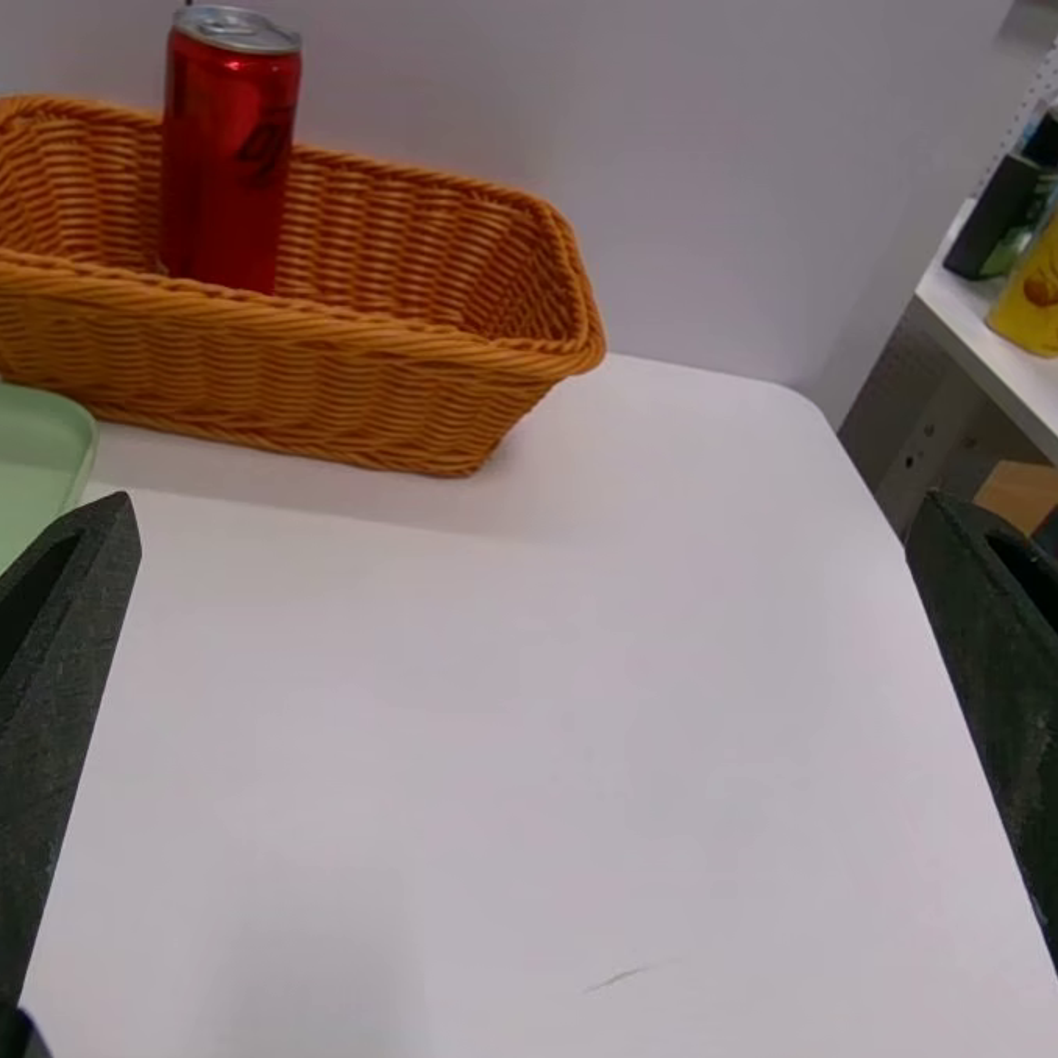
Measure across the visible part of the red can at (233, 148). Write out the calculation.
Physical size ≈ 5.5 cm
Endpoints: (161, 140), (289, 155)
Size in pixels = √((289 − 161)² + (155 − 140)²) = 129 px
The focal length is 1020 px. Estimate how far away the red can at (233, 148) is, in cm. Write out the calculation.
Depth = focal length × physical size ÷ size in pixels = 1020 × 5.5 ÷ 129 = 43.5 cm
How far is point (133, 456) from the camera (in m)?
0.44
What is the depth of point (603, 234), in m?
0.57
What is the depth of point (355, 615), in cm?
39.5
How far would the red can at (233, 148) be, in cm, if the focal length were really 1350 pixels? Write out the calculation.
Depth = focal length × physical size ÷ size in pixels = 1350 × 5.5 ÷ 129 = 57.6 cm
